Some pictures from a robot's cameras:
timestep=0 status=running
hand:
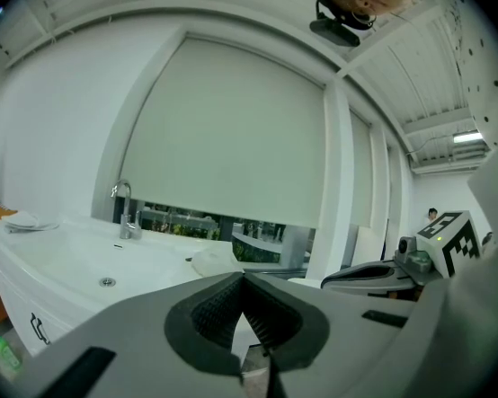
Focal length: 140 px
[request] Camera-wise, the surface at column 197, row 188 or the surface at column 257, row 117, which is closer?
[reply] The surface at column 197, row 188.
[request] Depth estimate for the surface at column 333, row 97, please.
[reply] 112.6 centimetres.
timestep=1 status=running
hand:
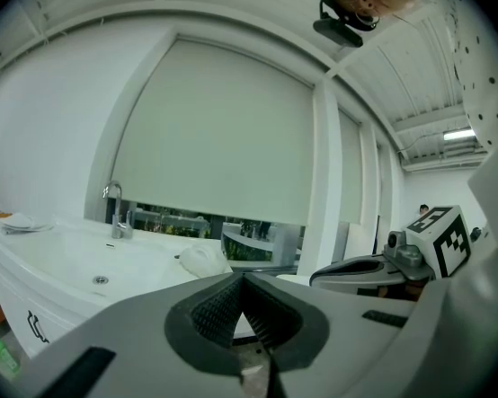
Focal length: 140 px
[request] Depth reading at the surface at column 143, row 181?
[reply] 69.0 centimetres.
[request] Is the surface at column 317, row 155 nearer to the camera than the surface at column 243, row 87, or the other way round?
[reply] The surface at column 243, row 87.
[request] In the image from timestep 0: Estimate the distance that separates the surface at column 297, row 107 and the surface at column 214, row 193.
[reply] 104.4 centimetres.
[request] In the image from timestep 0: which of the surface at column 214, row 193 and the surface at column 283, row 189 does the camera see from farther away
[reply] The surface at column 283, row 189.
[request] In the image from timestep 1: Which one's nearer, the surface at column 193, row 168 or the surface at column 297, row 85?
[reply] The surface at column 193, row 168.
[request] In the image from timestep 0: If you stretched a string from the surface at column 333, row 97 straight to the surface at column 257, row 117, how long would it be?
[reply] 96.3 centimetres.
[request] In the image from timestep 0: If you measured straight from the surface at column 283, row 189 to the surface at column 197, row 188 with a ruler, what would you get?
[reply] 58.0 centimetres.
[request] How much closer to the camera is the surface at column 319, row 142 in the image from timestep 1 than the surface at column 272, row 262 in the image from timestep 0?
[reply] 33.2 centimetres.
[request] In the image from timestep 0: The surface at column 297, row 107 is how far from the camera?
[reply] 105.9 centimetres.
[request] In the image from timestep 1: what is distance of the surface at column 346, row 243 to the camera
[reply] 164.2 centimetres.
